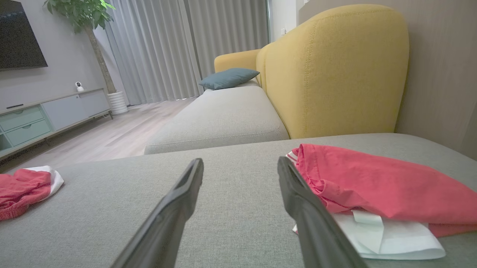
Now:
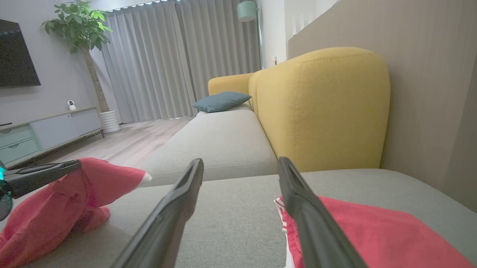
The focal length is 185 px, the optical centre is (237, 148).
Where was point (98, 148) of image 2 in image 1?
[108, 129]
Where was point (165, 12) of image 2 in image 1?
out of view
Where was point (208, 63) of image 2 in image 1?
[214, 40]
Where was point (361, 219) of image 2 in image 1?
[378, 166]
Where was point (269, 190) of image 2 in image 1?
[280, 150]
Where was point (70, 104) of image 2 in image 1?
[78, 85]
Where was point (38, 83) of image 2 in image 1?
[45, 65]
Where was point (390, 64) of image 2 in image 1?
[410, 22]
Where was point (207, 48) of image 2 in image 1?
[212, 24]
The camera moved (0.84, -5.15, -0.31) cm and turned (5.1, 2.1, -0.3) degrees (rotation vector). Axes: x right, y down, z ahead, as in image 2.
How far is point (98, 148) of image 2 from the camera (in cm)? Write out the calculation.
Match in image 1: (108, 129)
Lens distortion: small
Corrected for the turn = (108, 129) rotated by (-5.1, -2.1, 0.3) degrees = (98, 145)
Shift in y = 145 − 148 = -3 px, too small to triangulate
Depth by eye ≈ 229.9 cm
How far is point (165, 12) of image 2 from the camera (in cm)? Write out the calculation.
Match in image 1: out of view, so can't triangulate
Depth by eye ≈ 322.5 cm
